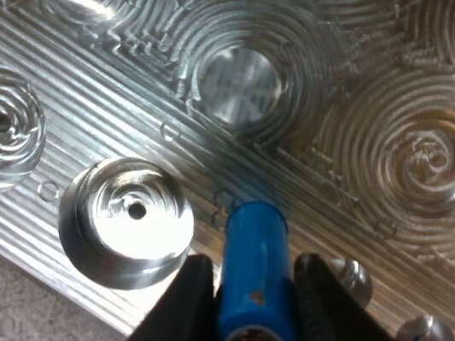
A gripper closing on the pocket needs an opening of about 0.041 m.
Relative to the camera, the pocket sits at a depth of 0.160 m.
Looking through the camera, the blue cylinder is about 0.115 m away.
